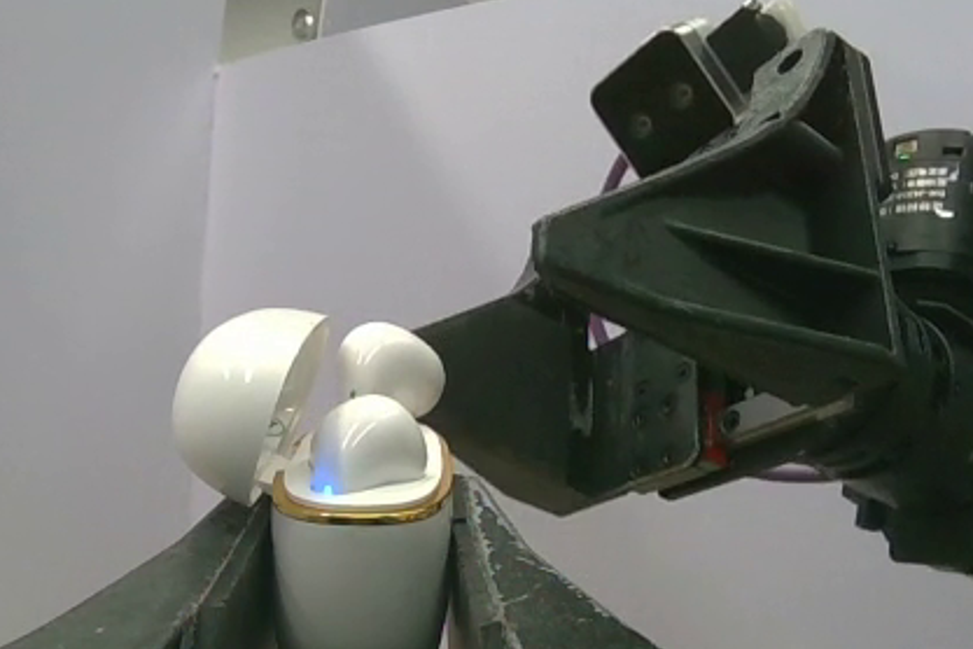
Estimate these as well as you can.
Looking at the image, how far left or right of the fingertips is the small white earbud @ (390, 363) (cm)?
Answer:
0.4 centimetres to the right, roughly.
how far the egg-shaped plastic charging case @ (360, 556) from gripper fingers
Use cm.
Answer:
4.3 centimetres.
How deep is the small white earbud @ (390, 363) relative to the fingertips, in the gripper's pointing direction (cm)?
Answer:
Approximately 1.4 centimetres.
